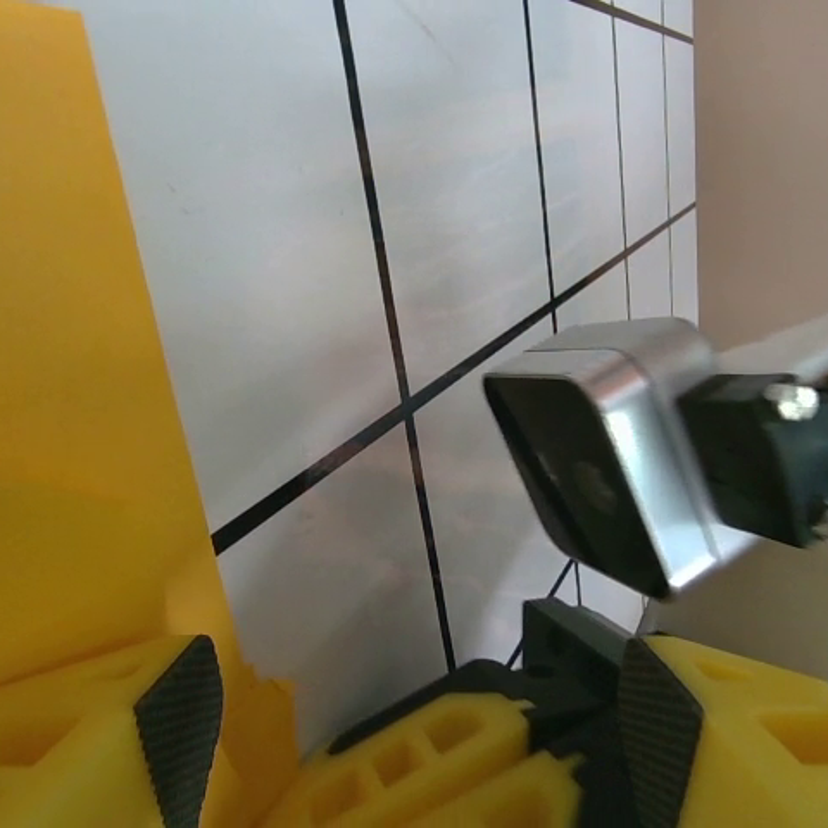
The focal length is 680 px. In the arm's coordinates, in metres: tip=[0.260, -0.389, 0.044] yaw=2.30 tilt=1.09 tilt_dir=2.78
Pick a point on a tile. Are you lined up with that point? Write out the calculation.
Tile: pixel (330, 582)
Where the gripper would land if lowered straight down: (227, 620)
Error right in the image ≈ 0.028 m
Error up in the image ≈ -0.001 m
Image right, in the arm's axes = (cos(yaw), sin(yaw)) = (cos(2.30), sin(2.30)) = (-0.666, 0.746)
Image up, in the arm's axes = (-sin(yaw), cos(yaw)) = (-0.746, -0.666)
Move = error right × image right + error up × image up = 0.028 × (-0.666, 0.746) + (-0.001) × (-0.746, -0.666) = (-0.018, 0.022) m
New position = tip + move = (0.260, -0.389) + (-0.018, 0.022) = (0.242, -0.367) m
Distance to move = √((-0.018)² + 0.022²) = 0.028 m
Lined up (within 0.02 m)? 0.028 ≥ 0.02, so no
